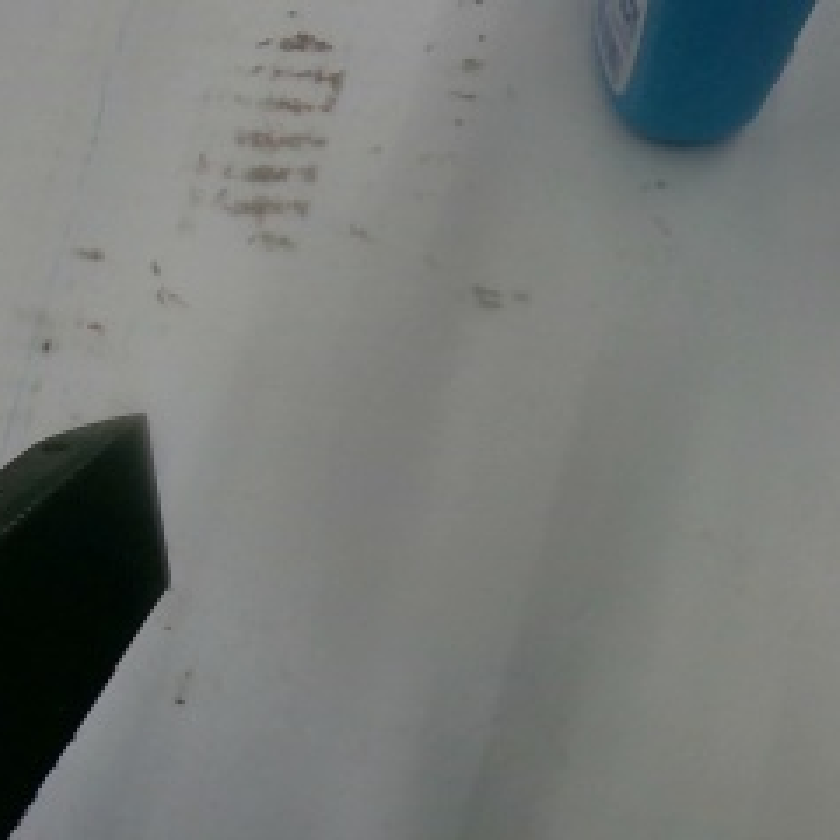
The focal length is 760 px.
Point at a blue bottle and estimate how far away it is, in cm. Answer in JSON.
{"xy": [691, 54], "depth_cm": 18.3}
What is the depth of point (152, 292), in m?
0.233
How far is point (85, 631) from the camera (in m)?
0.078
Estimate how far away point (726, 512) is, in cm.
20.6
